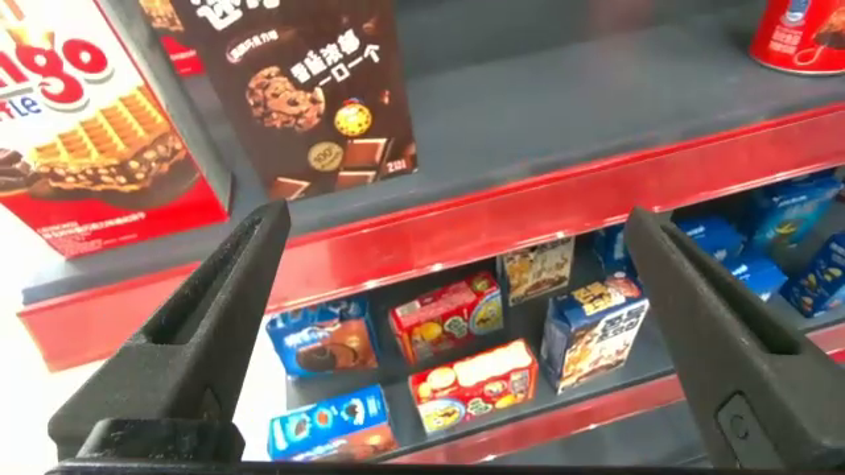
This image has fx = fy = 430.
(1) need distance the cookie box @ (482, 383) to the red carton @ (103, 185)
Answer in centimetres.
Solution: 38.0 centimetres.
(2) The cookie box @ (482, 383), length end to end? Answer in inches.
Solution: 5.3 inches.
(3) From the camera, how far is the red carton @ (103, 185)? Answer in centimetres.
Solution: 19.7 centimetres.
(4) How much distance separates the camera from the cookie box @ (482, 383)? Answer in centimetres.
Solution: 45.9 centimetres.
